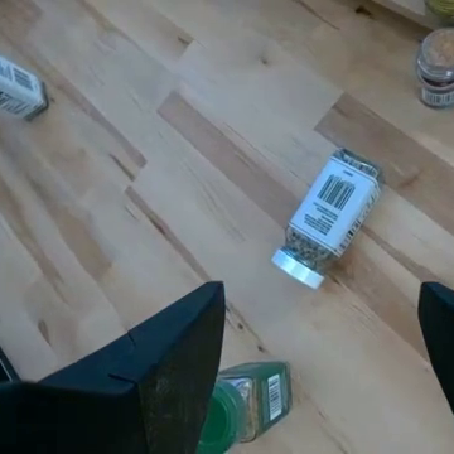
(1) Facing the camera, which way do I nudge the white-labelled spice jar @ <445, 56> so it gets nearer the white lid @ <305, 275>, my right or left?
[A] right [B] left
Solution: [A] right
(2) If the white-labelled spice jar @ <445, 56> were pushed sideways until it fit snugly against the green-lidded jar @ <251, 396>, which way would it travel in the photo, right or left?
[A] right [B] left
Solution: [B] left
